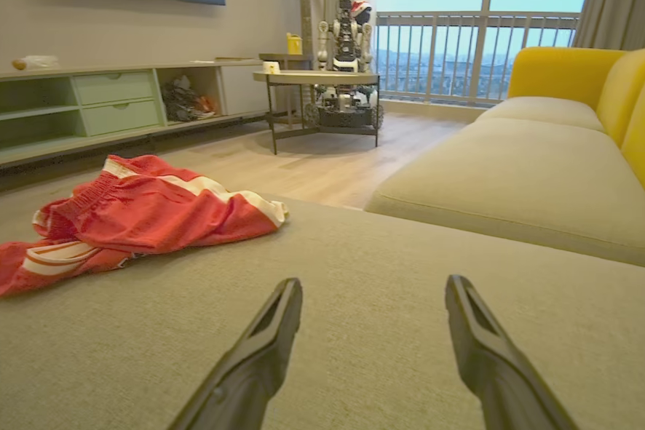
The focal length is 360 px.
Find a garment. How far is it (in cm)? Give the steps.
Location: (135, 217)
Edge pixels: (90, 181), (111, 270)
Size in the image = √((111 − 90)² + (270 − 181)²) = 91 px
Physical size ≈ 10.1 cm
Distance from the camera = focal length × physical size / size in the image = 360 × 10.1 / 91 = 40.0 cm
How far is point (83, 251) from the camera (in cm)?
37.5
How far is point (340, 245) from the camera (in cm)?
42.0
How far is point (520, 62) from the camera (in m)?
2.561
